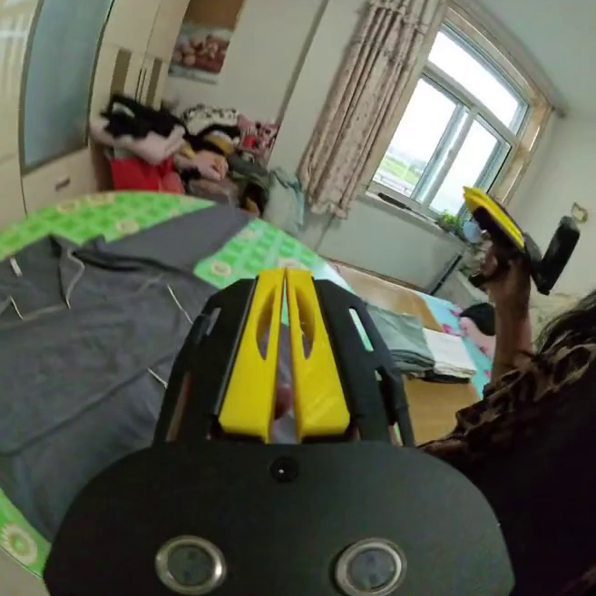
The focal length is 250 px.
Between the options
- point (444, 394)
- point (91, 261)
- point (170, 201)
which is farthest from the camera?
point (444, 394)

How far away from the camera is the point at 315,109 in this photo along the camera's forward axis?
5.950 feet

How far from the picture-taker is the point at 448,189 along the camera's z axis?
269.3cm

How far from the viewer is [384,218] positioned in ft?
8.50

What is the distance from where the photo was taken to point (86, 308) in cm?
39.3

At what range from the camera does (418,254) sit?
294.3cm

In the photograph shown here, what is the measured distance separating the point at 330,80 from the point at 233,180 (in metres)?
1.22

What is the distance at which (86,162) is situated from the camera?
0.92 meters

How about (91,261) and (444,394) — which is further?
(444,394)

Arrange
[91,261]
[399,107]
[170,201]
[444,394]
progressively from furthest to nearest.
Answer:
[399,107]
[444,394]
[170,201]
[91,261]

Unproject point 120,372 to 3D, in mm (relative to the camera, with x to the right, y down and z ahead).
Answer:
(-292, 131, 352)

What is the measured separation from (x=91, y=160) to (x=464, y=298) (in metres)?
3.71

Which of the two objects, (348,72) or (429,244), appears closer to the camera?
(348,72)

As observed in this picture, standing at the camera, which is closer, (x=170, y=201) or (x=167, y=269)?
(x=167, y=269)

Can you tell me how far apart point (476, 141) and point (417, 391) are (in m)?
3.01

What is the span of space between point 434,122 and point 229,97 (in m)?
2.23

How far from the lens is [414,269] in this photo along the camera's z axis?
309.3 centimetres

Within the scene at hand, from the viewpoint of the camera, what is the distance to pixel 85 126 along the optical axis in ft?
2.59

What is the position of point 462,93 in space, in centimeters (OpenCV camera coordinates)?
(188.5, -214.7, 189.3)

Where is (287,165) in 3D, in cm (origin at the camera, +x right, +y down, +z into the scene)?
(-8.2, -120.4, 213.4)

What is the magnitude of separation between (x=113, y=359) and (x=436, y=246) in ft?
10.93

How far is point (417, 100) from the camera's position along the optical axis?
2.04m

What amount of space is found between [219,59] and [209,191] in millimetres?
1293
